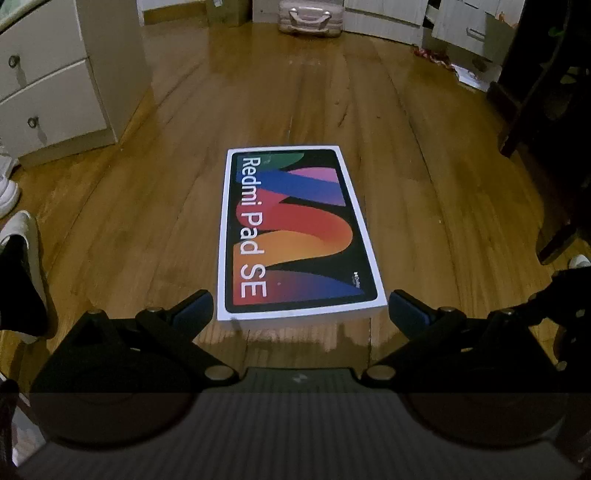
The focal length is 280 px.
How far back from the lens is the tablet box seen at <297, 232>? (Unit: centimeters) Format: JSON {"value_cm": 33.0}
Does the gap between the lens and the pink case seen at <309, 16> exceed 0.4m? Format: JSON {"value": true}
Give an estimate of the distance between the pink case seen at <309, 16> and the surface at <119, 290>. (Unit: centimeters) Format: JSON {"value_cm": 117.9}
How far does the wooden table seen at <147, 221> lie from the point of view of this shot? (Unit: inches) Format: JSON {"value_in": 14.3}
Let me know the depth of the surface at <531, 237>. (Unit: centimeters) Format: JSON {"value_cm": 40.2}
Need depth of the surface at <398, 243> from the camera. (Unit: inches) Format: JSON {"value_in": 14.6}
